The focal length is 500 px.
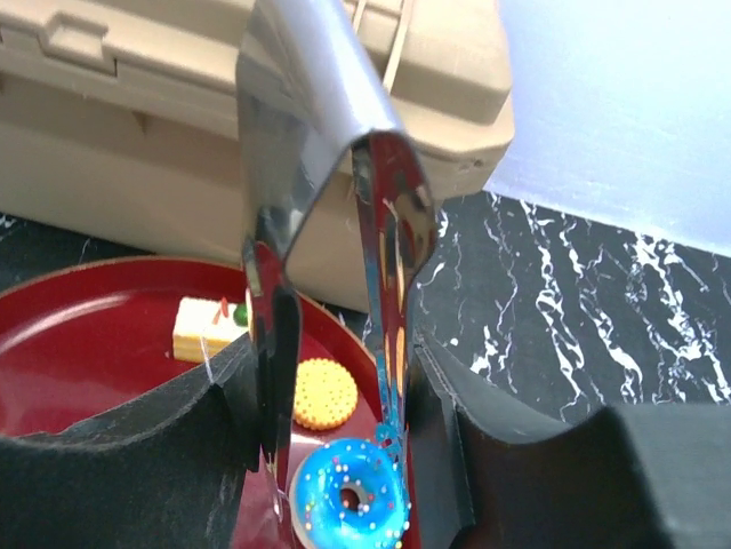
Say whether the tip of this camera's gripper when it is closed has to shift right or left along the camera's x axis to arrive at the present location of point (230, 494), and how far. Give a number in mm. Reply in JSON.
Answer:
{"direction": "left", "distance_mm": 17}

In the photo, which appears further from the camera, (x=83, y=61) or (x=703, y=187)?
(x=703, y=187)

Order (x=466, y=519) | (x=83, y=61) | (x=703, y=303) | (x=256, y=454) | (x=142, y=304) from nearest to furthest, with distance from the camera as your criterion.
(x=466, y=519), (x=256, y=454), (x=83, y=61), (x=142, y=304), (x=703, y=303)

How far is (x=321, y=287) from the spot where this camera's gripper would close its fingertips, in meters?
0.21

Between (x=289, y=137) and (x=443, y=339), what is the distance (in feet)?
1.02

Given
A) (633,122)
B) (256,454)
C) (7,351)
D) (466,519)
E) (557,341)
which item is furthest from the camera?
(633,122)

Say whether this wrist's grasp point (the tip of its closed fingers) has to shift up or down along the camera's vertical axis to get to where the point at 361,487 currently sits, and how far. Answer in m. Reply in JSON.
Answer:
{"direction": "down", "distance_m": 0.100}

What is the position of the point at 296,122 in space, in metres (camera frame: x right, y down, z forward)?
(-0.014, -0.030, 0.098)

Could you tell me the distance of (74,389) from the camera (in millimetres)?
291

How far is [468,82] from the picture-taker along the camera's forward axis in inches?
8.67

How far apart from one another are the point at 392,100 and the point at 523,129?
299 millimetres

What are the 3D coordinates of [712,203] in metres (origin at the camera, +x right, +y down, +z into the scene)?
(0.369, -0.076, 0.527)

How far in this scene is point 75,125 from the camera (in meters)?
0.27

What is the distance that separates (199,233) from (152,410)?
261 millimetres

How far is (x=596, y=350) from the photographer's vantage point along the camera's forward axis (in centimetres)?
42.5

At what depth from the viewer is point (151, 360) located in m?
0.31

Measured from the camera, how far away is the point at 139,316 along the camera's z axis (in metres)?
0.33

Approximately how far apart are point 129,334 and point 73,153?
116mm

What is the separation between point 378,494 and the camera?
0.892 feet

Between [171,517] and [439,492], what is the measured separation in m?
0.04

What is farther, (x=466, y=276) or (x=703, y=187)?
(x=703, y=187)

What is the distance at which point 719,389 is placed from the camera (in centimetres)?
43.4

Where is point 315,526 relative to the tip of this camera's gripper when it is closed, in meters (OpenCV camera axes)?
(-0.016, 0.111, 0.105)

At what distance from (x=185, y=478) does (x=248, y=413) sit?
0.04m

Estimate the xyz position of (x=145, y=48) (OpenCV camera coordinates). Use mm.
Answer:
(-93, -95, 208)

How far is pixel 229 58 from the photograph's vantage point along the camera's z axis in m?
0.21

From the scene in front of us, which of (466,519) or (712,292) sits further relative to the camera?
(712,292)
